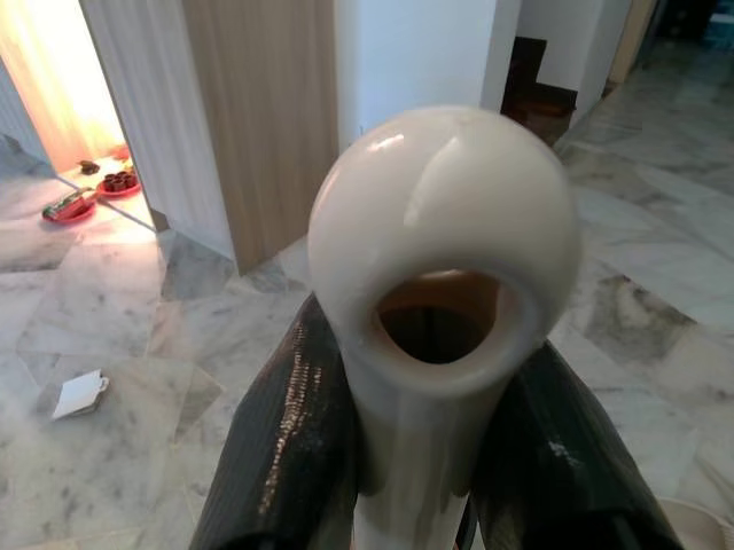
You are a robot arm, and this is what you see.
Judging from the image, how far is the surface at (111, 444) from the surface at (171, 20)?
0.84 m
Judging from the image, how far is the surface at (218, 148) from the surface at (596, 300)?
1.04 m
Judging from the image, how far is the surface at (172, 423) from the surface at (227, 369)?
0.16 m
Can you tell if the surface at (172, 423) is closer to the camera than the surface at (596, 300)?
yes
